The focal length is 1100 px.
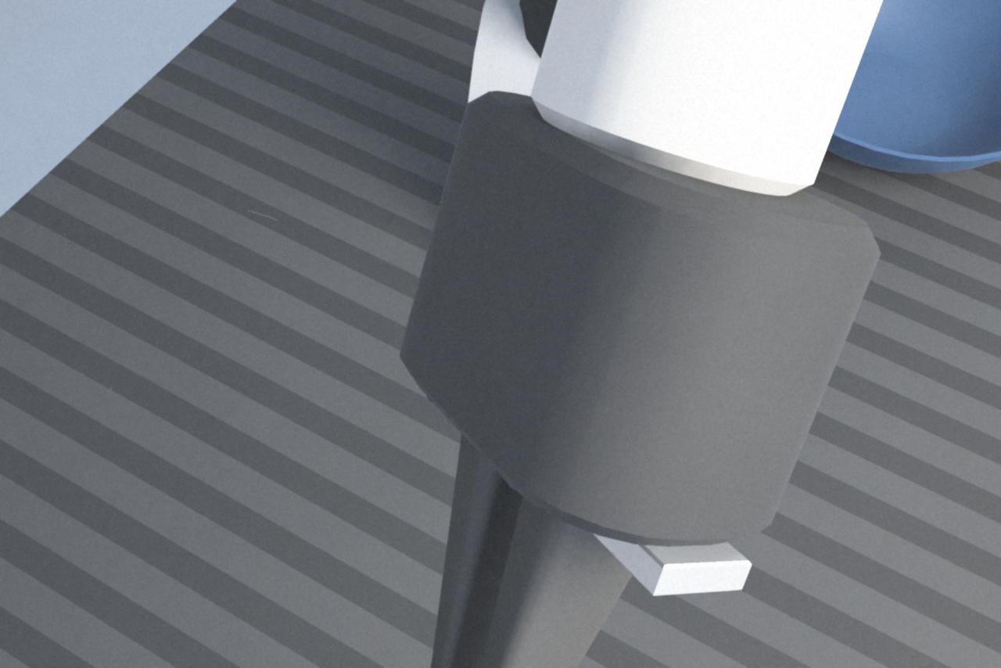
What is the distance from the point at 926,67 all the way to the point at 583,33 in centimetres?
53.7

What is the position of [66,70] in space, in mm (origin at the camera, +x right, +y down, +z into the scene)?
(-647, -394, 1640)

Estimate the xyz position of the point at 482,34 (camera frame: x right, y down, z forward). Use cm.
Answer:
(-0.7, -12.7, 46.6)

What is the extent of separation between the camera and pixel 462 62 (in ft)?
2.117

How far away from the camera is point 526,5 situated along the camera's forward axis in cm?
45.4

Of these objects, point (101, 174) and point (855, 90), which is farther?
point (855, 90)

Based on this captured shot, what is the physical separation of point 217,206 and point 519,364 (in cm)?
43.1

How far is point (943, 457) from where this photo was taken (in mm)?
507

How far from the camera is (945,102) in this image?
633 millimetres

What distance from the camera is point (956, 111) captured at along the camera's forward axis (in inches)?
24.72

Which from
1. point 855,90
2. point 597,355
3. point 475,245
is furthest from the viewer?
point 855,90

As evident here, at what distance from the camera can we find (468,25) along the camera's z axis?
0.664 metres

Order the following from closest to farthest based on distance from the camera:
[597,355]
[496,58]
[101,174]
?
[597,355] < [496,58] < [101,174]

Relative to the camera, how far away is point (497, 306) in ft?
0.623

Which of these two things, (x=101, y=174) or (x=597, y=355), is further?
(x=101, y=174)

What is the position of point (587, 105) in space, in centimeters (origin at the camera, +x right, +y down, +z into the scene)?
(1.4, -3.7, 17.8)

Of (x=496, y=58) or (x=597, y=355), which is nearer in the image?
(x=597, y=355)

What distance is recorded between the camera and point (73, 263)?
55.5cm

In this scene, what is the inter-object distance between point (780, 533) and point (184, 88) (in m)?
0.406

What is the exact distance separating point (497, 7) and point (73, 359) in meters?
0.259

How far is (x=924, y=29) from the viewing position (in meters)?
0.654

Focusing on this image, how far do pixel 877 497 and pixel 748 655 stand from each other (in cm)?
9.9

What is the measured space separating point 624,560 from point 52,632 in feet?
1.133
